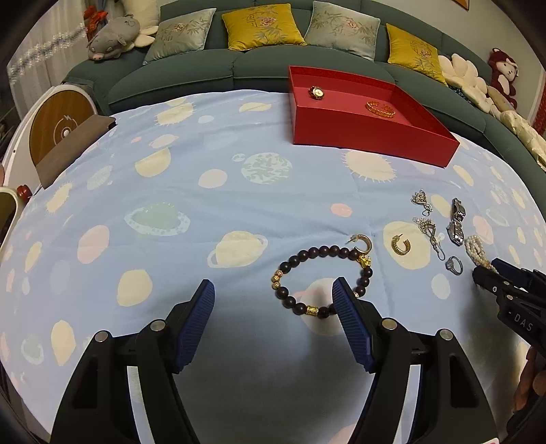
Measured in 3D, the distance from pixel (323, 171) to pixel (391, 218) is 0.082 m.
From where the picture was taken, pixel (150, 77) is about 0.666 m away.
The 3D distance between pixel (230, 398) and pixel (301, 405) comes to 0.044 m.
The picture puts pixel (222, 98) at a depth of 0.319 m.
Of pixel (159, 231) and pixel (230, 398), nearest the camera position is pixel (230, 398).
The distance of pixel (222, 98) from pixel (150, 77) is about 0.765 m.
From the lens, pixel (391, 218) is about 0.175 m away.
